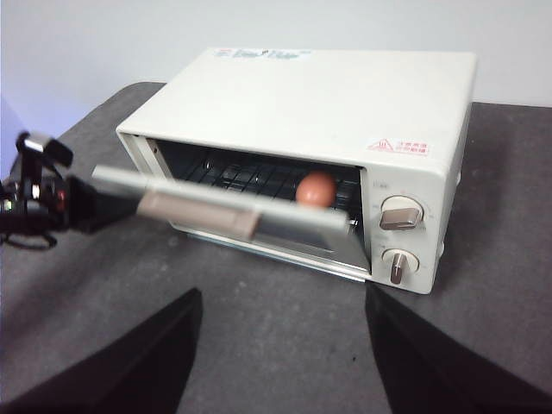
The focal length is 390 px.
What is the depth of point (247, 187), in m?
0.603
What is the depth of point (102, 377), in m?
0.074
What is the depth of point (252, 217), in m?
0.371
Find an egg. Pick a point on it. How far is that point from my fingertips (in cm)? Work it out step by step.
Where the fingertips would meet: at (285, 299), depth: about 12.3 cm
Egg: at (316, 186), depth: about 45.8 cm
Ahead = object depth - fingertip depth = 45.8 - 12.3 = 33.5 cm
Right of the fingertips: about 3.8 cm
Down from the fingertips: about -5.2 cm
Distance = sqrt(ahead^2 + right^2 + down^2) = sqrt(33.5^2 + 3.8^2 + (-5.2)^2) = 34.1 cm
